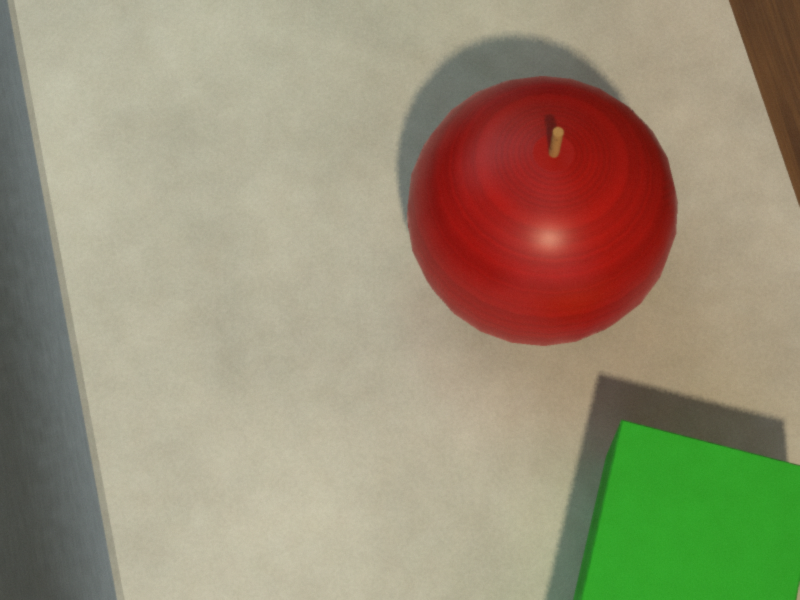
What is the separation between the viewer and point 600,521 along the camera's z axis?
0.398 metres

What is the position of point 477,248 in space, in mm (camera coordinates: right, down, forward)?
(18, -12, 401)

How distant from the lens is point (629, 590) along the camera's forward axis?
39.2cm

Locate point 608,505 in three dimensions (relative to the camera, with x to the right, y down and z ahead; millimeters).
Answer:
(49, 48, 400)

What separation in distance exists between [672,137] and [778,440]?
0.090 meters

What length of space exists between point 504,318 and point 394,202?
0.066 meters

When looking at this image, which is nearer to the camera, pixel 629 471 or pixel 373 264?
pixel 629 471

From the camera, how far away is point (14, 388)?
4.616 ft

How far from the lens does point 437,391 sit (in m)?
0.441

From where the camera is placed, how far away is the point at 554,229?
1.298 feet

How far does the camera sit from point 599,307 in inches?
16.06

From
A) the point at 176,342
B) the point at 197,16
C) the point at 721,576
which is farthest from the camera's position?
the point at 197,16

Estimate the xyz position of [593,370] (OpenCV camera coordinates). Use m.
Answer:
(0.050, 0.018, 0.444)

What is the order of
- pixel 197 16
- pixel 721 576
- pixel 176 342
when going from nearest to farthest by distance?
pixel 721 576
pixel 176 342
pixel 197 16

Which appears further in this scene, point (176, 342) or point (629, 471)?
point (176, 342)

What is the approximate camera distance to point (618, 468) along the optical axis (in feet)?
1.323

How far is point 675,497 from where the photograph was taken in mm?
401

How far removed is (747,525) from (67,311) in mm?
183

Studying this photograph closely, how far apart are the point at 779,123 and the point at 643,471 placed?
119mm

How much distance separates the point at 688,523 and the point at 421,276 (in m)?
0.102

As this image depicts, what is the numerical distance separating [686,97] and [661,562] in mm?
145

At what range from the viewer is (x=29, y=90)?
1.556 ft
